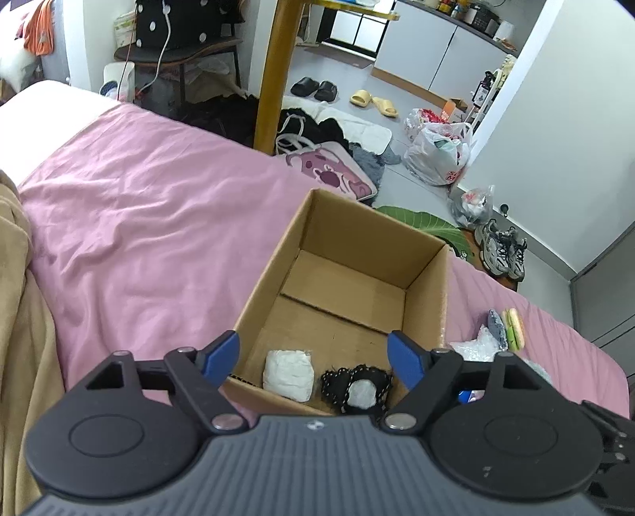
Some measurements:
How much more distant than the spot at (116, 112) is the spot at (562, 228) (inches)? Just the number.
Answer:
24.9
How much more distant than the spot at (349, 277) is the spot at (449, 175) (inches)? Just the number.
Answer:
33.7
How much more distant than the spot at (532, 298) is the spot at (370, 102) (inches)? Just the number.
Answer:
23.9
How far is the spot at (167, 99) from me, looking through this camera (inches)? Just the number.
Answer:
35.2
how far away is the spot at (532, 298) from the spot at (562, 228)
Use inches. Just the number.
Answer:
16.0
